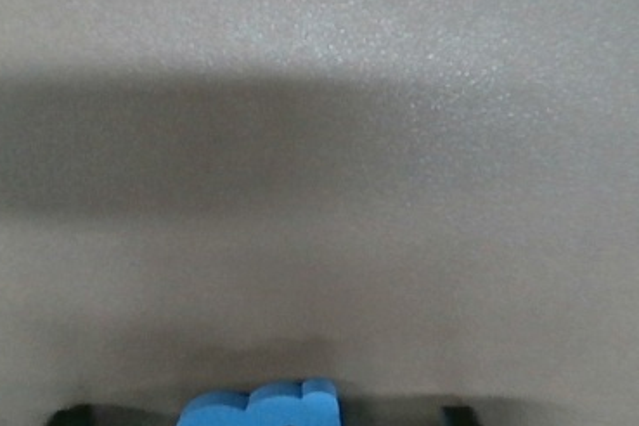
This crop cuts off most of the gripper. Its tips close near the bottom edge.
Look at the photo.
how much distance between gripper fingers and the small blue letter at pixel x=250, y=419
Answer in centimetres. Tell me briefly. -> Looks like 2.4 cm.
